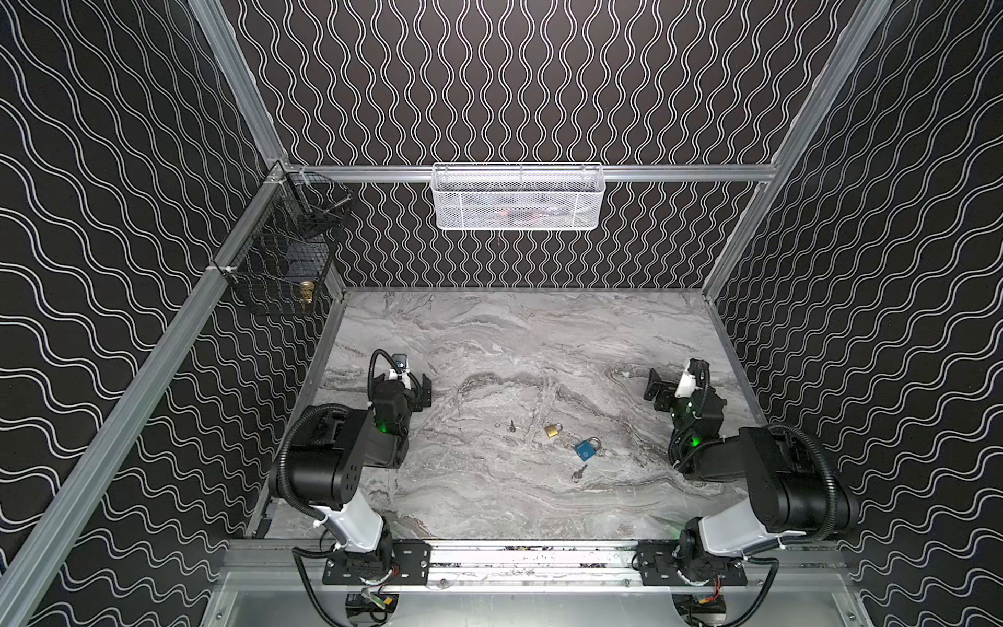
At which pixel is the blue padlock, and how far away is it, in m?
(587, 449), 0.899 m
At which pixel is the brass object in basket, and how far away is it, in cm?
(306, 286), 82.6 cm
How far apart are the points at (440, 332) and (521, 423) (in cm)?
36.2
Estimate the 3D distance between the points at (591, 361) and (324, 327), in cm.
80.5
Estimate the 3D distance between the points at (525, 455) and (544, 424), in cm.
9.2
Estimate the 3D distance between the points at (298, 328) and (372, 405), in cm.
44.4
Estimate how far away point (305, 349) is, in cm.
108.1
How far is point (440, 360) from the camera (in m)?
1.065
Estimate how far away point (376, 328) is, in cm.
113.0
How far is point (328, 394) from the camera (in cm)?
99.6
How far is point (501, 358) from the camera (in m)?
1.068
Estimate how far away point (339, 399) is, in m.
0.995
